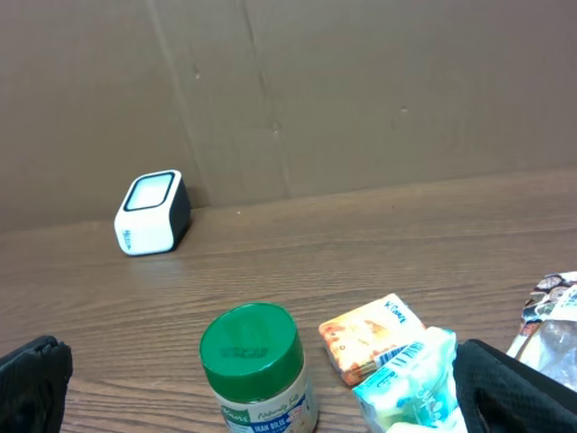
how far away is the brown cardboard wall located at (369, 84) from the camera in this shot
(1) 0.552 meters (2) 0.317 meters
(1)
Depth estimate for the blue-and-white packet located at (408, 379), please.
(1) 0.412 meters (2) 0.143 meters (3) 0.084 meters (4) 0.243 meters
(4)
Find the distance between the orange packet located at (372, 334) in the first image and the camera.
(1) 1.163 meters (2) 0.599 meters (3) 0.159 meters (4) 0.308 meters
(4)
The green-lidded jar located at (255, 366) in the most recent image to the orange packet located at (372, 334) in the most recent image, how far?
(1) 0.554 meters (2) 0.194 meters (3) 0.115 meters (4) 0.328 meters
(3)
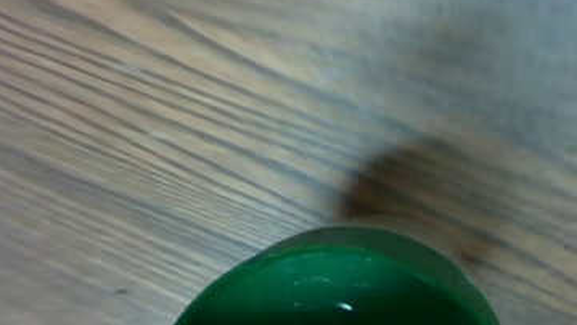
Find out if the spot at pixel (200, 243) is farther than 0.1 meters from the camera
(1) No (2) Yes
(2)
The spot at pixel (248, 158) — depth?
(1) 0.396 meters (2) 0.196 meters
(2)
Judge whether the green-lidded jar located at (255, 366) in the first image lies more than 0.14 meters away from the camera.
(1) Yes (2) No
(1)
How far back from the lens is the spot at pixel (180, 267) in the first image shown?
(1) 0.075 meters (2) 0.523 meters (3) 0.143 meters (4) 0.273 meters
(2)
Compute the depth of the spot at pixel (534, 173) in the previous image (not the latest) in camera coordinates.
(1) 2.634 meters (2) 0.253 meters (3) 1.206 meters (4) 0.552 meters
(4)
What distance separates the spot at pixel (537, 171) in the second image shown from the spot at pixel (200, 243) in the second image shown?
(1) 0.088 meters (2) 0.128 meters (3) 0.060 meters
(2)
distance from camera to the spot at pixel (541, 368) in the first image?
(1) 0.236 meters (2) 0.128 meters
(1)
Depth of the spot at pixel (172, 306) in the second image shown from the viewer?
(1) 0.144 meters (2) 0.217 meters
(2)
